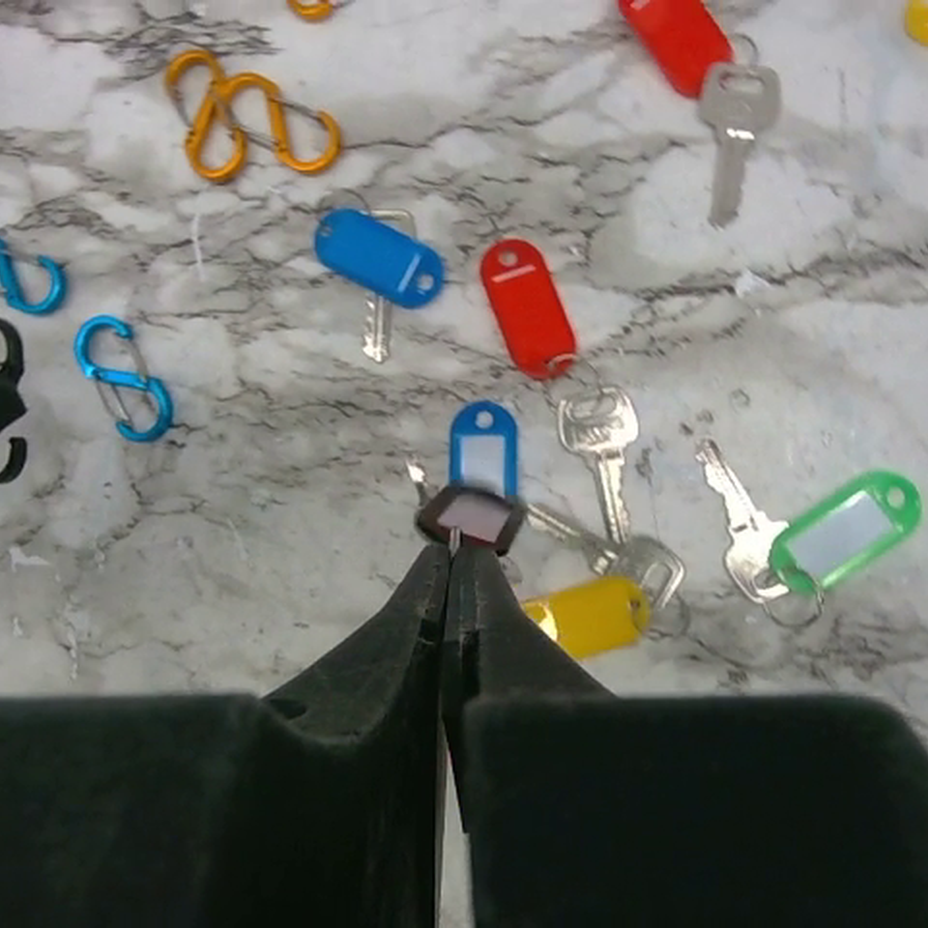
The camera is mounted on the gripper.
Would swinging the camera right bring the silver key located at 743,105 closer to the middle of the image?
Yes
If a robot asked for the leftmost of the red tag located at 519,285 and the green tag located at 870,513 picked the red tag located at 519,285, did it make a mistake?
No
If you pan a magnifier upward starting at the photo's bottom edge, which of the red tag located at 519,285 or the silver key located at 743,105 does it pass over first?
The red tag
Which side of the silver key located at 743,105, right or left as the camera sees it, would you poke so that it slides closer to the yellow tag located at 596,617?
Right
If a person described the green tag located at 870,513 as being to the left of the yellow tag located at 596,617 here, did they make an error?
Yes
